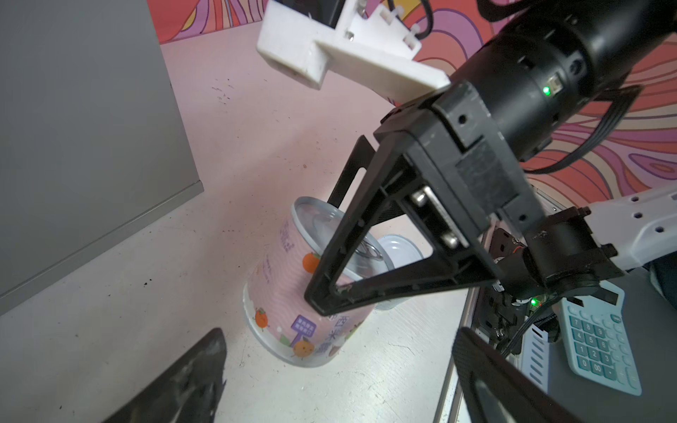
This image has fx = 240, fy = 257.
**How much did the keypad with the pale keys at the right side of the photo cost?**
I can't tell what the keypad cost from a photo.

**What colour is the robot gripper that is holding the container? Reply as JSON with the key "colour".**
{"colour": "black"}

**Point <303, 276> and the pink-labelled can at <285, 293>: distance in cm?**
1.4

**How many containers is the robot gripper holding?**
Just one

